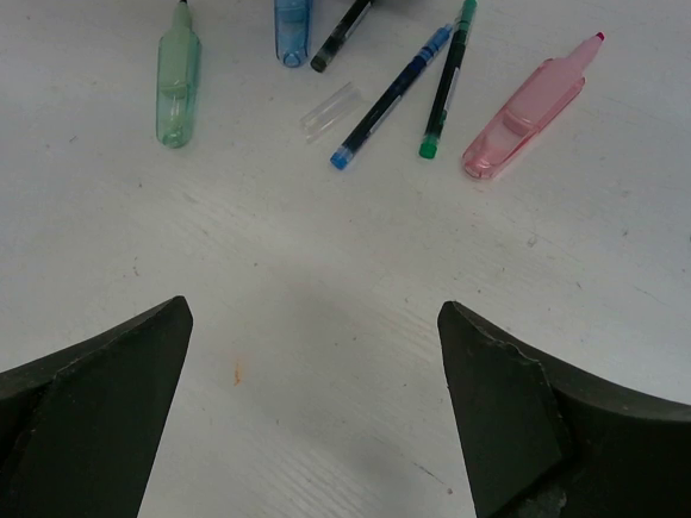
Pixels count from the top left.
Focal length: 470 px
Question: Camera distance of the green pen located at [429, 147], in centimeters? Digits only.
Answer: 26.5

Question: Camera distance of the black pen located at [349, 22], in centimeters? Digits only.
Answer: 30.0

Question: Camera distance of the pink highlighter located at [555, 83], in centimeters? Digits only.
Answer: 25.8

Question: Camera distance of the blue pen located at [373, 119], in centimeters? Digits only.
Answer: 27.7

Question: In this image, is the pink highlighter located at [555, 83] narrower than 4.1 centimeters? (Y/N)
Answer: Y.

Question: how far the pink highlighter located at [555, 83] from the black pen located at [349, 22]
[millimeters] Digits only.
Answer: 133

